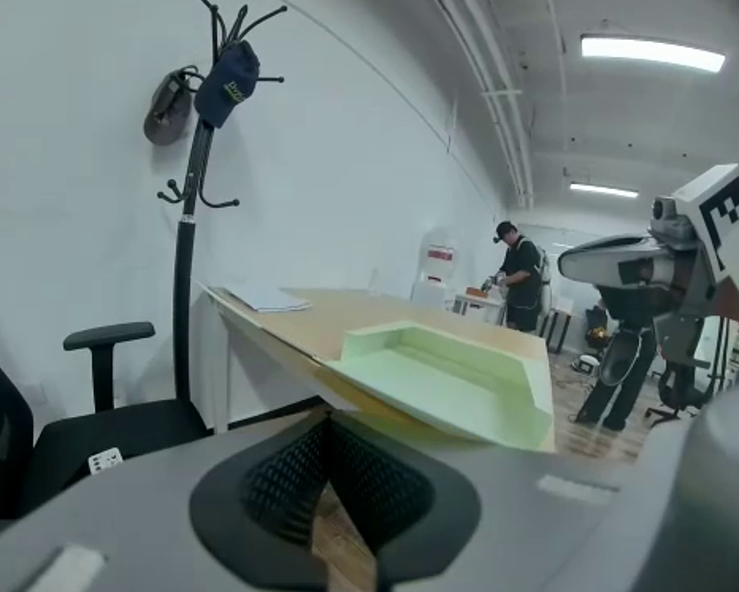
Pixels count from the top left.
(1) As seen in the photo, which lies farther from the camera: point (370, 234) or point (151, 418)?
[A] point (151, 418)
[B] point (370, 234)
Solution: B
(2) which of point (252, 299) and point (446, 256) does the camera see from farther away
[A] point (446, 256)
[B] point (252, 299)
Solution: A
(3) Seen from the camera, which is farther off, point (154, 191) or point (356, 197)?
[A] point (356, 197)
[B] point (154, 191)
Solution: A
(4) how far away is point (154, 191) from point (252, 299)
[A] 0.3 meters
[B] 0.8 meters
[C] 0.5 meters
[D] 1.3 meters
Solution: C
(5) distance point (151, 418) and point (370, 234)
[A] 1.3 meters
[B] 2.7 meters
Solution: A
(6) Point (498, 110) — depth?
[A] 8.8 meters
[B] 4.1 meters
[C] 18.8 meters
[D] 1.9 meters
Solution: D
